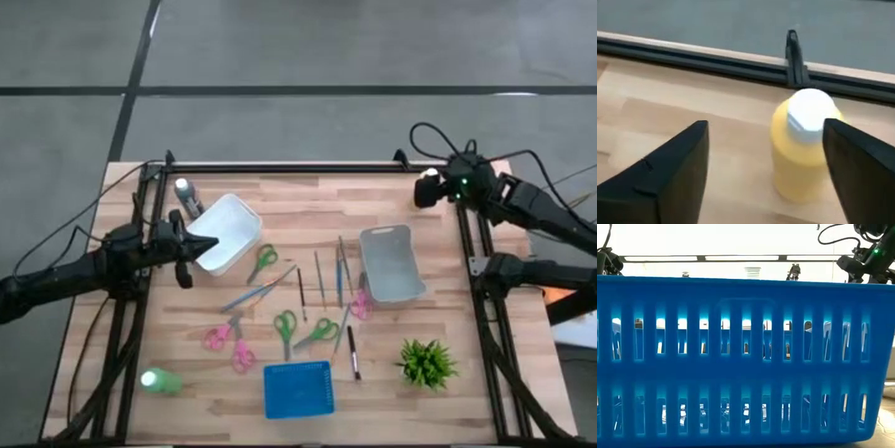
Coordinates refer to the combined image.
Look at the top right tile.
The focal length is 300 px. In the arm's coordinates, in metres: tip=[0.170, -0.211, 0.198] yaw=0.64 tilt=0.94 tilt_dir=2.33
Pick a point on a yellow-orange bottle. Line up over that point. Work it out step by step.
Yellow-orange bottle: at (805, 146)
Going straight down, the gripper lands at: (789, 223)
Error right in the picture ~ 0.015 m
Error up in the picture ~ 0.024 m
Picture right, in the arm's axes = (cos(yaw), sin(yaw)) = (cos(0.64), sin(0.64)) = (0.802, 0.597)
Picture up, in the arm's axes = (-sin(yaw), cos(yaw)) = (-0.597, 0.802)
Move = error right * picture right + error up * picture up = 0.015 * (0.802, 0.597) + 0.024 * (-0.597, 0.802) = (-0.002, 0.028) m
Goal = tip + move = (0.170, -0.211) + (-0.002, 0.028) = (0.168, -0.183) m
Length of the move = sqrt((-0.002)**2 + 0.028**2) = 0.028 m
Lined up to begin with (within 0.02 m)? 0.028 >= 0.02, so no
